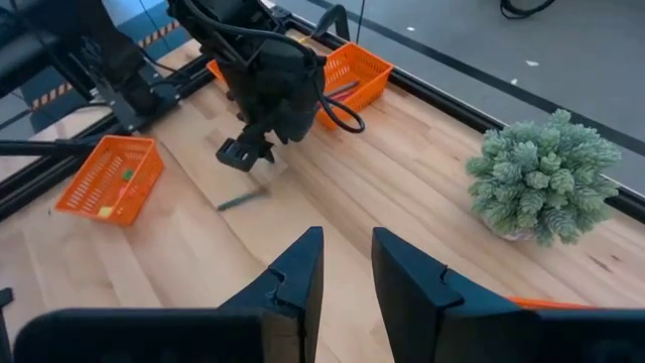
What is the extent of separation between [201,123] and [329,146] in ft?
0.88

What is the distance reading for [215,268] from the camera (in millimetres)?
468

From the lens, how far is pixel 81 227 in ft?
1.80

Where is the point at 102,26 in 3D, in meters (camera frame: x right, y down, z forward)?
(-0.340, -0.243, 0.505)

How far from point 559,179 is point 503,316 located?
335 mm

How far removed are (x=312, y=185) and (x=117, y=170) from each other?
0.35 meters

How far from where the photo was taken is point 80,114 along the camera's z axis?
0.71 metres

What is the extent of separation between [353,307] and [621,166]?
4.938ft

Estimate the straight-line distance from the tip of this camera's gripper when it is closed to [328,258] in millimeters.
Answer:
351

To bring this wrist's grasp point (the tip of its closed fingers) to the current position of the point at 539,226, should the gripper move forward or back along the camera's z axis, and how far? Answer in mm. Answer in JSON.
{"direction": "forward", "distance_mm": 236}

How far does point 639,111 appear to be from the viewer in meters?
1.45

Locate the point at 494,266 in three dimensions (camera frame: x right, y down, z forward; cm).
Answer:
(21.9, 10.5, 40.9)

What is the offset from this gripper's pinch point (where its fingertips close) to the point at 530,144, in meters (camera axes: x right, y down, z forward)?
(0.207, -0.058, 0.226)

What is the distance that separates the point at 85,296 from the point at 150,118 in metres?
0.34

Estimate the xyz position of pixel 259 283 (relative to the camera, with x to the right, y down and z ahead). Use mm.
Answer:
(-12, 21, 67)

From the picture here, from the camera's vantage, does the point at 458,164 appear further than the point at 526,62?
No

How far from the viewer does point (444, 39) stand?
1917mm

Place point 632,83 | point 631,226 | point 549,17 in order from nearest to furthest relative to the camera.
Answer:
point 631,226 → point 632,83 → point 549,17

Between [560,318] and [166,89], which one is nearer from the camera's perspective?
[560,318]

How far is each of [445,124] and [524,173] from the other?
0.731 feet

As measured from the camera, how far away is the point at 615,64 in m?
1.62

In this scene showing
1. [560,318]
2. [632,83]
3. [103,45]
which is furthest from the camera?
[632,83]

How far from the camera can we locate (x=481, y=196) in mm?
376

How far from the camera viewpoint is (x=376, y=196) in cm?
49.0

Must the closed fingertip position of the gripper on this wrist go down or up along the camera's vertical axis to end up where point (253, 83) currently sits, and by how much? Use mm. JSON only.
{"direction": "up", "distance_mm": 135}

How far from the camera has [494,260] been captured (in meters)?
0.41

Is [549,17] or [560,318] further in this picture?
[549,17]
